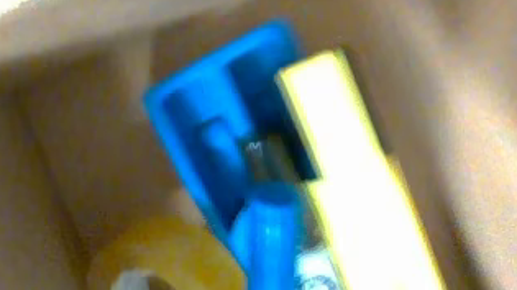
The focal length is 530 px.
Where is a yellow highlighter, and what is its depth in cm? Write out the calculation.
Location: (368, 217)
Edge pixels: (324, 234), (411, 200)
Size in the image = √((411 - 324)² + (234 - 200)²) = 93 px
True size ≈ 2.7 cm
Depth = focal length × true size / size in the image = 530 × 2.7 / 93 = 15.4 cm
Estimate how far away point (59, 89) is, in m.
0.20
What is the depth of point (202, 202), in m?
0.18
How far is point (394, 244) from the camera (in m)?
0.16
